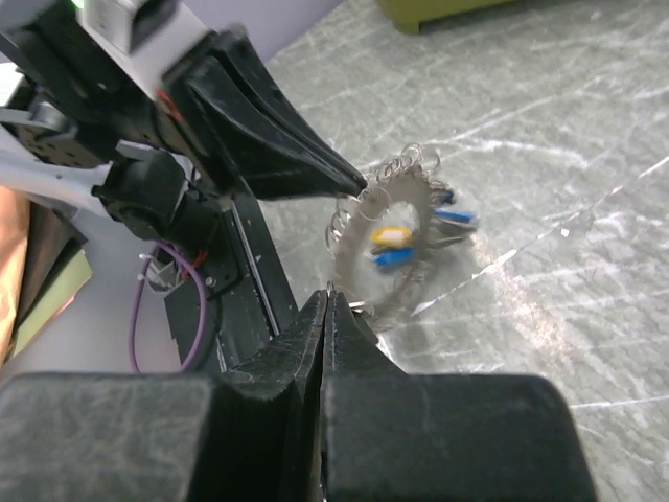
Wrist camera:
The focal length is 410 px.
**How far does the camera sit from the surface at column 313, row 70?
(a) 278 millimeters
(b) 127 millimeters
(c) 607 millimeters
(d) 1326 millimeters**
c

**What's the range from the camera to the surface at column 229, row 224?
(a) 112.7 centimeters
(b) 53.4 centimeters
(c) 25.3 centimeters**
b

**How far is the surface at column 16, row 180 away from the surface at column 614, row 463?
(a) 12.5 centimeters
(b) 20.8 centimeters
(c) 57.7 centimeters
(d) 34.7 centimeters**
c

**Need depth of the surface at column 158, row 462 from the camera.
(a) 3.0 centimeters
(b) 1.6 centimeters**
a

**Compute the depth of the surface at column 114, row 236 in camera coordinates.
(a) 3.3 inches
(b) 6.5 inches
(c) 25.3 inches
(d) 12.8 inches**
c

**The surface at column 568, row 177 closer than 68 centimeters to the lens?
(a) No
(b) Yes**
b

